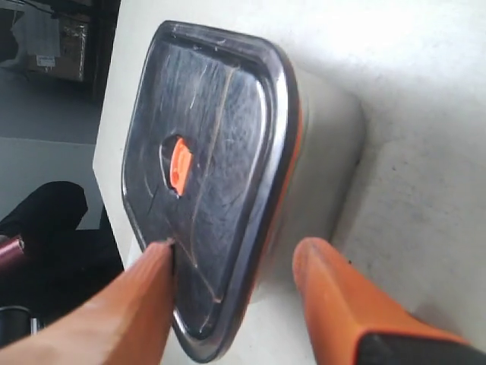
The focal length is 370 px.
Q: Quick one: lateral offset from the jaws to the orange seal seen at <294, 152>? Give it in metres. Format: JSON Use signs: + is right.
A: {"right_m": 0.021}
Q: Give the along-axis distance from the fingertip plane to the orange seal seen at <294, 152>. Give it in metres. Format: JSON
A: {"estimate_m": 0.034}
